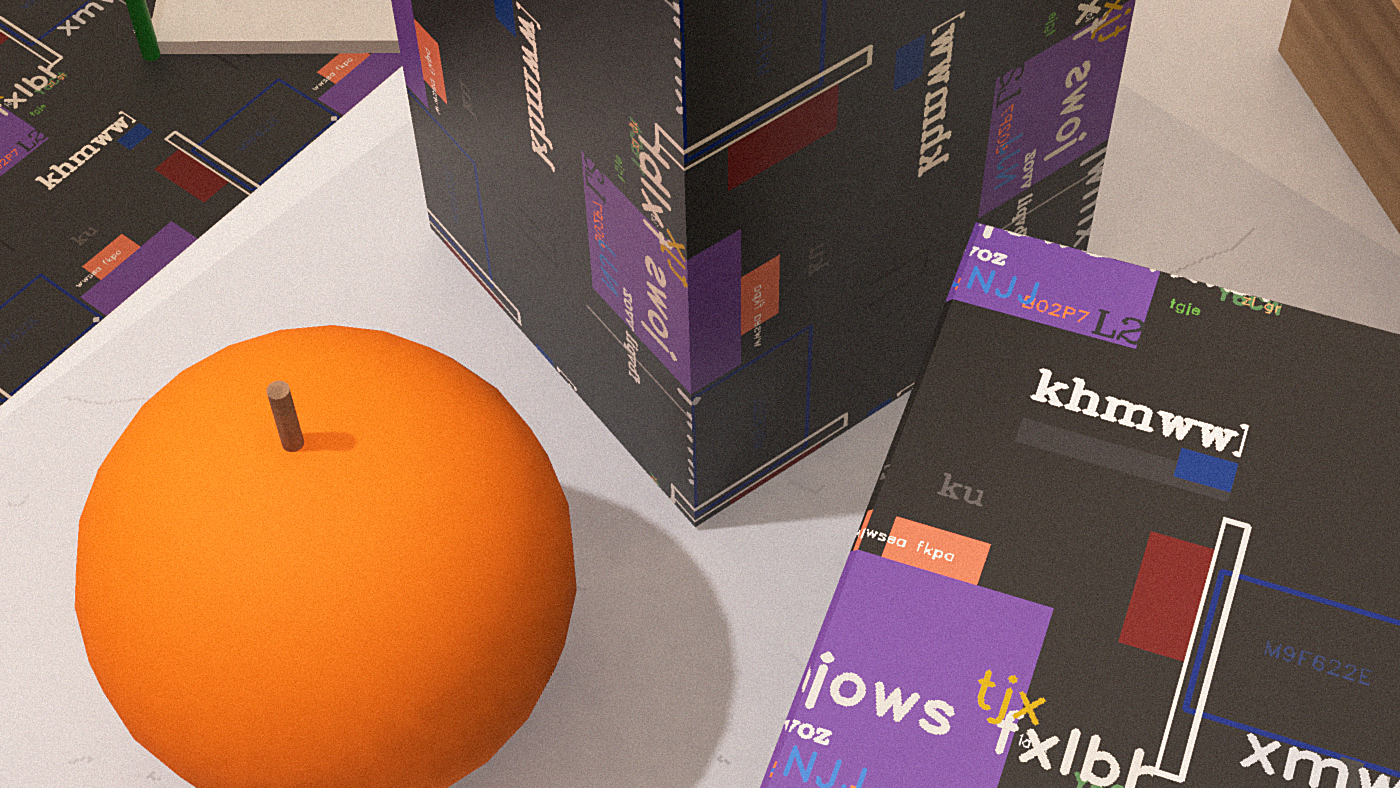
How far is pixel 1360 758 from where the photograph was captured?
215 mm

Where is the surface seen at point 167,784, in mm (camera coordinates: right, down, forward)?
(-68, 50, 289)

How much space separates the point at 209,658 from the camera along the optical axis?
24.8 cm

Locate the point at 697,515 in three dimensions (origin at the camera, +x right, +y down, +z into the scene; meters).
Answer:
(0.000, 0.016, 0.308)

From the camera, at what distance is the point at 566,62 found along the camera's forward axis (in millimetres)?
262

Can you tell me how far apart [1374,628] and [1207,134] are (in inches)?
5.66

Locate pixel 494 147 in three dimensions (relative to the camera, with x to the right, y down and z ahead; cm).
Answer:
(-2.7, -3.2, 29.9)

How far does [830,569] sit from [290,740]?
0.086 m

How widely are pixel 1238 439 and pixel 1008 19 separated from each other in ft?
0.208

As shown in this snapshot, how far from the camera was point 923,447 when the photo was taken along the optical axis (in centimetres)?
23.7

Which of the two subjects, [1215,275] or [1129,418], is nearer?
[1129,418]

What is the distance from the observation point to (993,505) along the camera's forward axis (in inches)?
9.15

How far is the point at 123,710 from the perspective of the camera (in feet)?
0.853

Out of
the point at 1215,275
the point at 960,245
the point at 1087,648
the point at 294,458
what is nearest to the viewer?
the point at 1087,648

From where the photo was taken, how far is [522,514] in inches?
10.26

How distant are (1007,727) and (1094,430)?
0.037 m

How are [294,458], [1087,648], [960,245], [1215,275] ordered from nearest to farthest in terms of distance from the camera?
[1087,648] → [294,458] → [960,245] → [1215,275]

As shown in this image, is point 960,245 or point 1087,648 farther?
point 960,245

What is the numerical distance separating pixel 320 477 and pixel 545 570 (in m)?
0.029

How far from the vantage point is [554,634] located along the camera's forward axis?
267 mm

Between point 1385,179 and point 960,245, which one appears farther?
point 1385,179

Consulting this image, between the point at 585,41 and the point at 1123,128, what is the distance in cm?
12.6

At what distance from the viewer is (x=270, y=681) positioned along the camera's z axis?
0.811 feet
